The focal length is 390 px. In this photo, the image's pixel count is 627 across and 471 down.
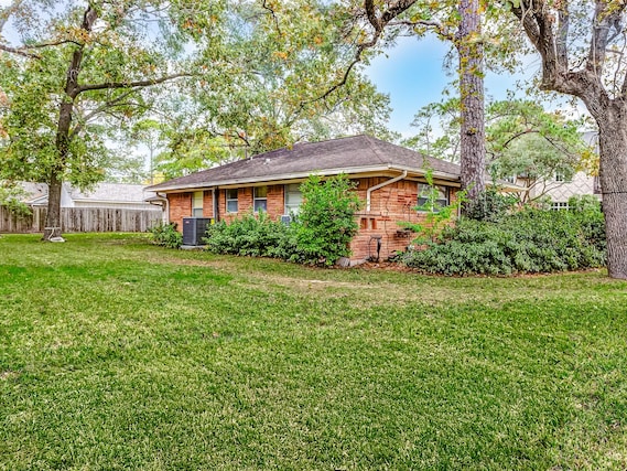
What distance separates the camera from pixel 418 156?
486 inches

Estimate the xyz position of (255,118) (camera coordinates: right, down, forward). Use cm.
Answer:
(-208, -417, 1415)

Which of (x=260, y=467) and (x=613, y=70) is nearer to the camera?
(x=260, y=467)

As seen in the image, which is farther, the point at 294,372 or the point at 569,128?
the point at 569,128

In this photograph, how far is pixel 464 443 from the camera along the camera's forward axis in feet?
7.01

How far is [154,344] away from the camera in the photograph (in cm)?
359

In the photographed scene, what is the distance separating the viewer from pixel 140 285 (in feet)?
20.8

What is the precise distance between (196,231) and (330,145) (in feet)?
17.9

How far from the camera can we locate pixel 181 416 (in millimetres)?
2410

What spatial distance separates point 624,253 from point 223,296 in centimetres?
700

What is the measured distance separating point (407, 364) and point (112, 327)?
2950 mm

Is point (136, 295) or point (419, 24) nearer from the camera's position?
point (136, 295)

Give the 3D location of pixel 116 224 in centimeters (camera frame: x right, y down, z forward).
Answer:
(-1330, -74, 2709)

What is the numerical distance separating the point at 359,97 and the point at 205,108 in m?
5.56

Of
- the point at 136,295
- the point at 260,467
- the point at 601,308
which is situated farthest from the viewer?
the point at 136,295

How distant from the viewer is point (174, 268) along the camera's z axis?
8.37 m

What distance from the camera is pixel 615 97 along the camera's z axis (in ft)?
23.2

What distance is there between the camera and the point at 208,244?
12.7 meters

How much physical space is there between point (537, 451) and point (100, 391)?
2.73 m

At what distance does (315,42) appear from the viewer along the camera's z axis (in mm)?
8136

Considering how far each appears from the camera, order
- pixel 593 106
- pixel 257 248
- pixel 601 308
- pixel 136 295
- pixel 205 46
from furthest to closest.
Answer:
pixel 205 46, pixel 257 248, pixel 593 106, pixel 136 295, pixel 601 308

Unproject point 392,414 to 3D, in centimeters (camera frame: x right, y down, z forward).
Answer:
(49, 110, 242)

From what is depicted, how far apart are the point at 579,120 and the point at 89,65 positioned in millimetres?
16566
